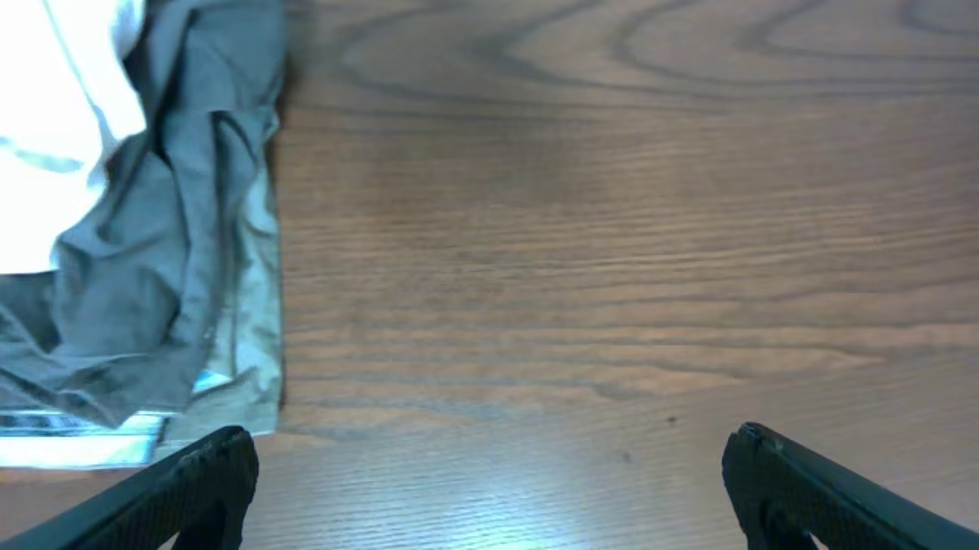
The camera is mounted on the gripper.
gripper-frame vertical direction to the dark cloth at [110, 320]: Down
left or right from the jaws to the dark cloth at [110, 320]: Left
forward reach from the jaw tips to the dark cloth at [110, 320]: 11.0 cm
